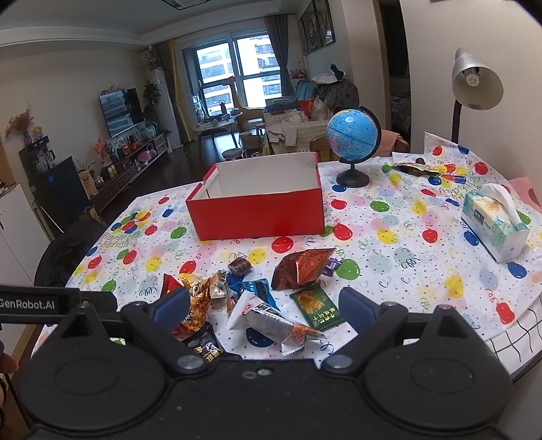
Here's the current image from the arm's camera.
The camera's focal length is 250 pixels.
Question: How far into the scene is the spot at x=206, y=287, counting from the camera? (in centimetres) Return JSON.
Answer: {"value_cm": 35.9}

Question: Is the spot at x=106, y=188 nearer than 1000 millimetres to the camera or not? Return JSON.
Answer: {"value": false}

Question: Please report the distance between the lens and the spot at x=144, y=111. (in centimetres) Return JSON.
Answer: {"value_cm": 400.8}

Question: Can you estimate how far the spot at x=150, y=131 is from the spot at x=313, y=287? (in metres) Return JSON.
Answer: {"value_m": 4.540}

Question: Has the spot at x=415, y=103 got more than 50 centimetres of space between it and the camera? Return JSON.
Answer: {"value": true}

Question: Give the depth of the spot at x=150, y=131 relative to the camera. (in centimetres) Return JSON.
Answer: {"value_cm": 394.1}

